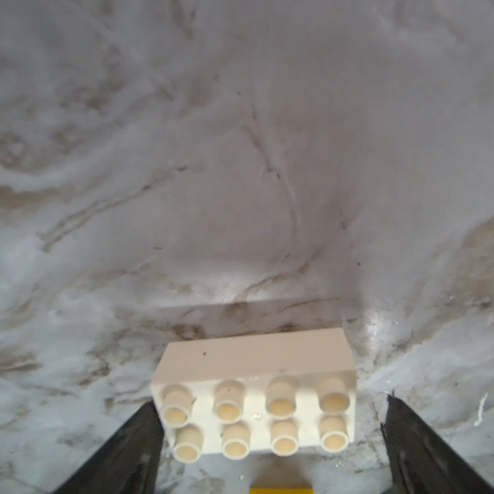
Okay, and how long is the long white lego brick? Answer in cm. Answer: ~6.1 cm.
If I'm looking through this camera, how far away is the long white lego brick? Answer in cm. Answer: ~8.5 cm.
